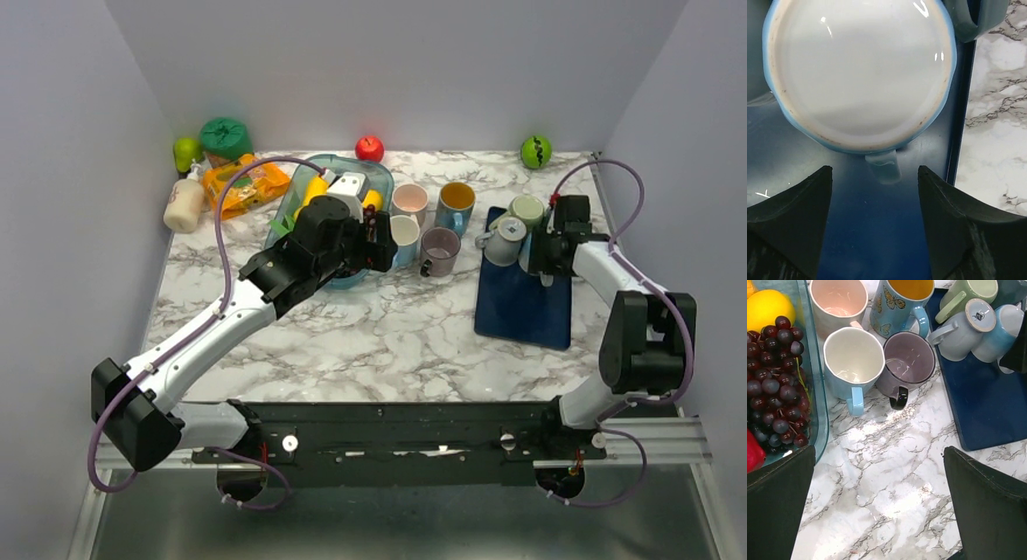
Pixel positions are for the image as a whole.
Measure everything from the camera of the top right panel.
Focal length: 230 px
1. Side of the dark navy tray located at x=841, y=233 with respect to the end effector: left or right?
Left.
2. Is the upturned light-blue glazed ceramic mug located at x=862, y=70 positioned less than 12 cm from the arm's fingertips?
Yep.
